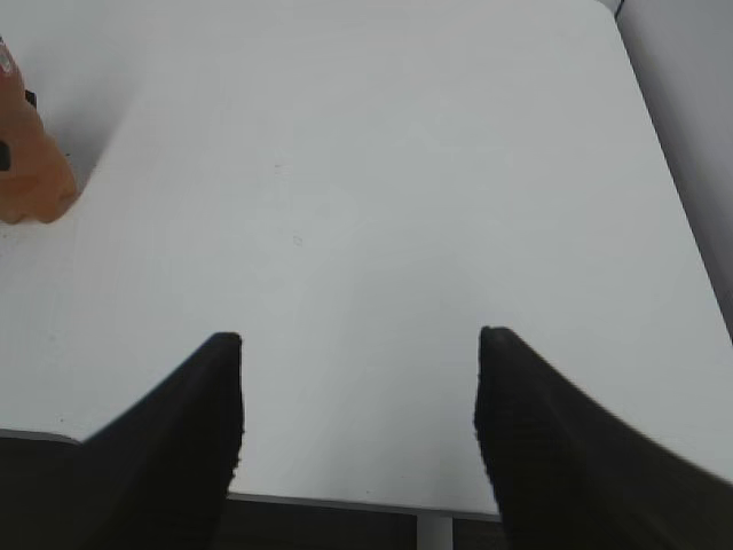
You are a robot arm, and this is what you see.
**Question:** Determine if the end effector, advanced 70 centimetres along its pointing direction, would still be short of the bottle at <29, 171>.
A) Yes B) No
**Answer:** B

**Question:** Left or right: which way must the jaws travel to line up with the bottle at <29, 171>?
A) right B) left
**Answer:** B

